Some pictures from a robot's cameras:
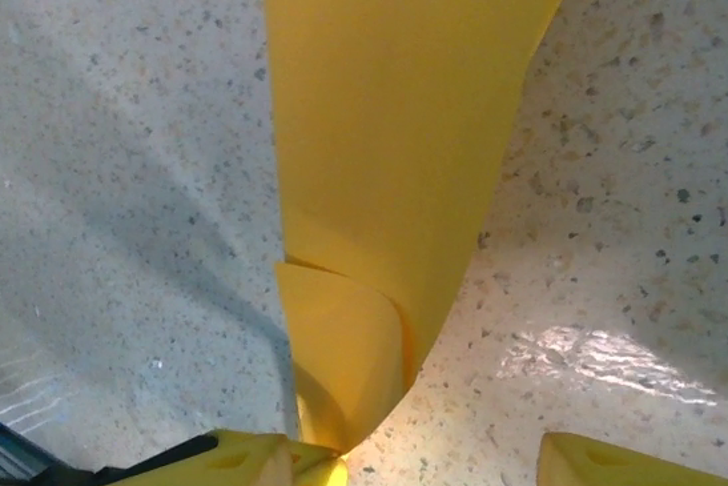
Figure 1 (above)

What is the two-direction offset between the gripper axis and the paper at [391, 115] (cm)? left 0.5 cm / up 5.0 cm
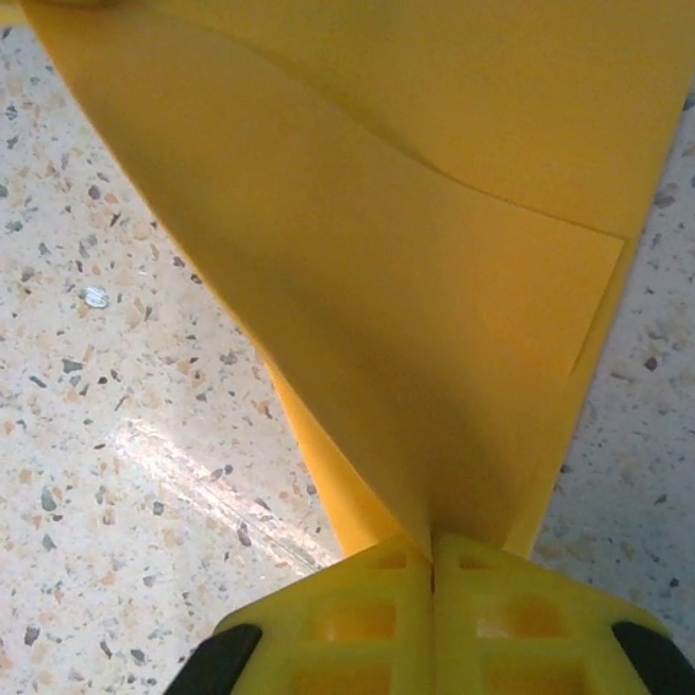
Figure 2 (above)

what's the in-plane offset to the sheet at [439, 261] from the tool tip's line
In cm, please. right 0.1 cm / up 4.4 cm
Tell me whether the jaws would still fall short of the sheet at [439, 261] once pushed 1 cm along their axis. yes
